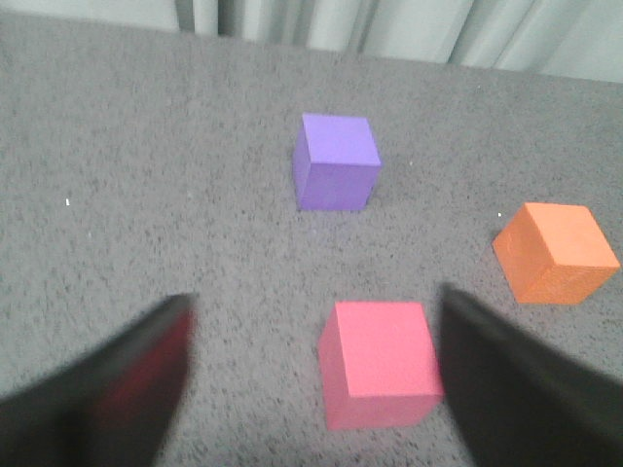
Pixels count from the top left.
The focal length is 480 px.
[request] Do you need to move left to be aligned with the pink-red cube at (380,369)?
[reply] no
[request] Horizontal alignment with the orange cube at (555,253) requires moving which way, left or right?
[reply] I'd say right.
[request] How far off is the purple cube at (336,161) from the hand's fingertips, in centimeters? A rough figure will do.
[reply] Approximately 28 centimeters.
[request] What is the vertical displacement of the pink-red cube at (380,369) from the gripper axis in the gripper frame, in centimeters? A rough figure will do.
[reply] 11 centimeters down relative to the gripper axis.
[request] Along the approach axis, how far is the pink-red cube at (380,369) ahead of the jaws, in centimeters? A rough figure will do.
[reply] Around 13 centimeters forward.
[request] how far forward must the claw go to be level with the orange cube at (555,253)
Report lengths in centimeters. A rough figure will do.
[reply] That'd be 24 centimeters.
